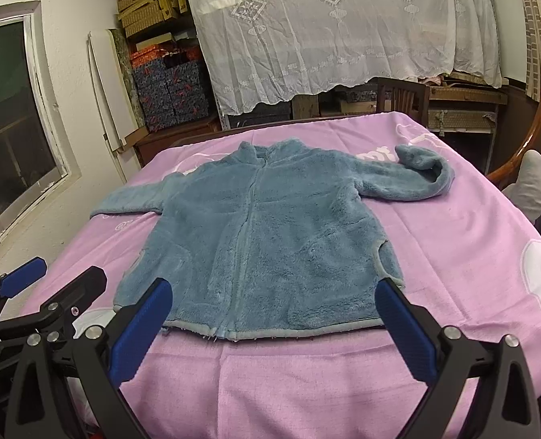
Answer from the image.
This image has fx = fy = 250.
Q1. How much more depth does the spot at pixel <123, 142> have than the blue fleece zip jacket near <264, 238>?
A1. 1023 millimeters

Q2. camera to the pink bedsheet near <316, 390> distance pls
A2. 161 millimeters

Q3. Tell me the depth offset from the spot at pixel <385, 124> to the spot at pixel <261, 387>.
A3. -483 millimeters

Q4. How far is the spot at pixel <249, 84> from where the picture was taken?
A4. 1179 millimeters

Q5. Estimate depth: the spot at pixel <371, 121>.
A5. 686 millimeters

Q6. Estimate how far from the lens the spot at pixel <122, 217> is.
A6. 467 millimeters

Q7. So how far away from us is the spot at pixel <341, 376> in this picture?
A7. 167 millimeters

